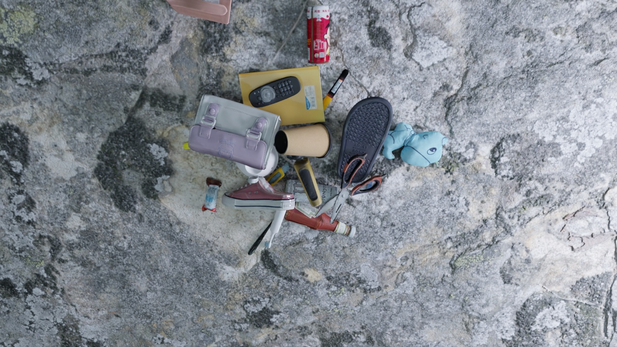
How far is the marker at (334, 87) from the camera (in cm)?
112.6
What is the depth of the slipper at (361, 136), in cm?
114.7
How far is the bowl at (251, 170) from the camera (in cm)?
117.4
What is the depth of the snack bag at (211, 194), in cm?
123.5
